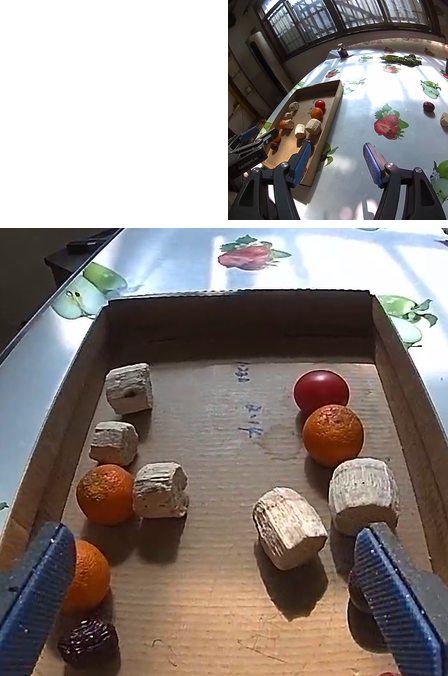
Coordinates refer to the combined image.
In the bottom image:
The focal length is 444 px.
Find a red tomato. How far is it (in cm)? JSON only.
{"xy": [320, 390], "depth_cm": 24.6}
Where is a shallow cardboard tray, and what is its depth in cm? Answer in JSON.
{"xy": [413, 385], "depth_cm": 23.6}
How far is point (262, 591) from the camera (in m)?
0.187
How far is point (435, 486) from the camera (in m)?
0.201
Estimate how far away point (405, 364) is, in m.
0.248
